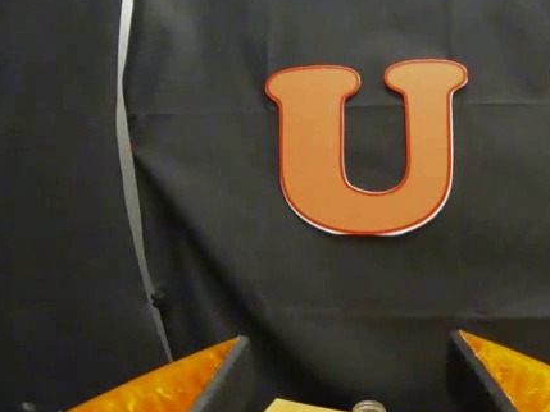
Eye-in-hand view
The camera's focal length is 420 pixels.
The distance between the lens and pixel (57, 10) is 581 mm.
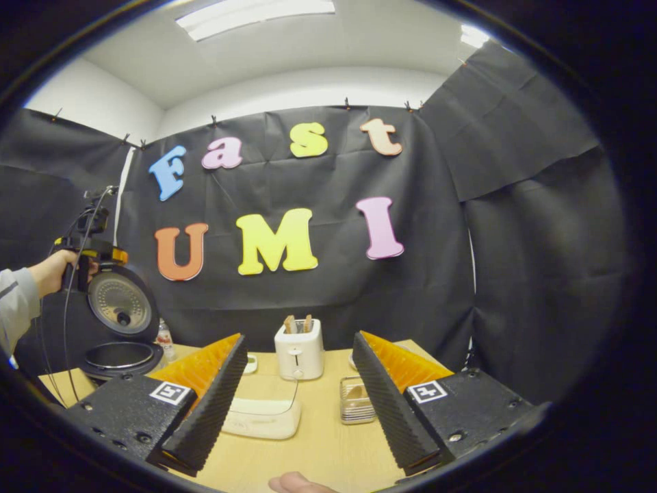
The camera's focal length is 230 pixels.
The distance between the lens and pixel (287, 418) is 306 mm.
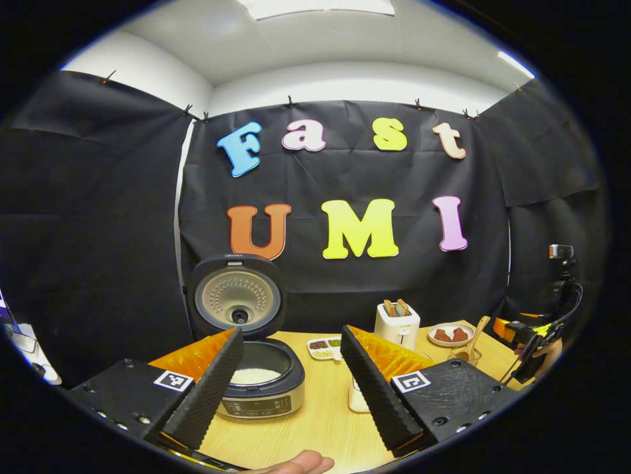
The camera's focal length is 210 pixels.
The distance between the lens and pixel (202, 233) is 934 mm.
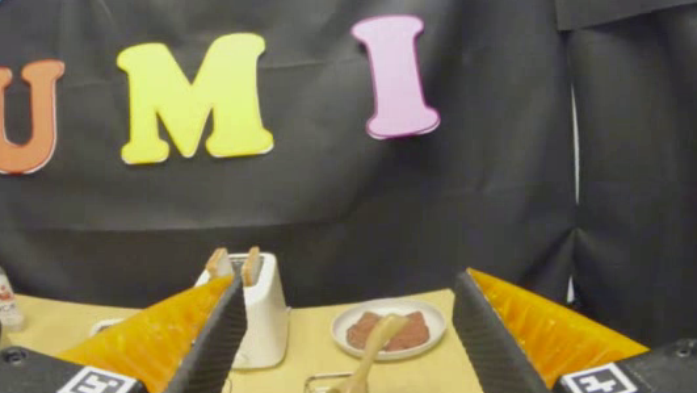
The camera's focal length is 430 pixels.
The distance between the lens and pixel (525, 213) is 987 mm.
